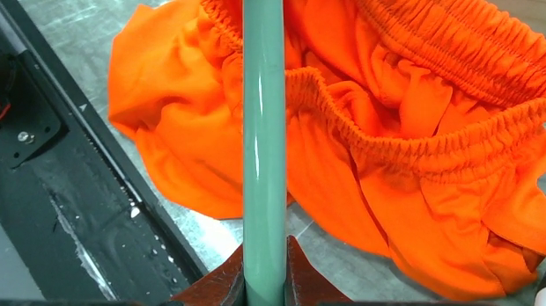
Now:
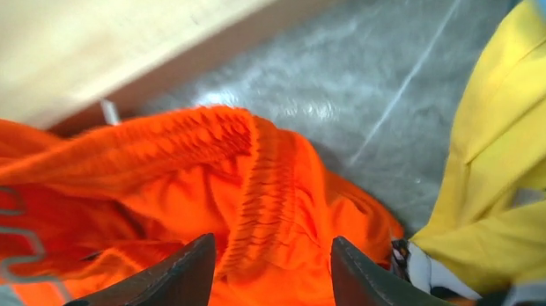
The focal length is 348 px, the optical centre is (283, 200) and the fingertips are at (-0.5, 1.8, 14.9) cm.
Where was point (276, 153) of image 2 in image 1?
[526, 129]
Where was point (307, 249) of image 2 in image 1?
[470, 208]
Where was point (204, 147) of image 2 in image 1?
[487, 73]
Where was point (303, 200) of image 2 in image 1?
[505, 173]
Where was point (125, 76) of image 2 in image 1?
out of view
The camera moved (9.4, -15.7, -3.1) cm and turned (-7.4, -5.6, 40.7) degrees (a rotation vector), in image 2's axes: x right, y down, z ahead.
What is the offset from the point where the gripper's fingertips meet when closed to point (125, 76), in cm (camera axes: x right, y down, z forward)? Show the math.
In image 1: out of view, so can't triangulate
Depth by eye ≈ 26.4 cm
Right of the camera = (x - centre x) × depth / focal length = (125 - 283) × 26.4 / 348 = -12.0 cm
Down from the camera = (y - centre y) × depth / focal length = (76 - 200) × 26.4 / 348 = -9.4 cm
Offset = (right, down, depth) - fingertips = (-12.0, -9.4, 26.4) - (-0.5, 1.8, 14.9) = (-11.5, -11.2, 11.5) cm
Would closing now pinch that exact spot? no
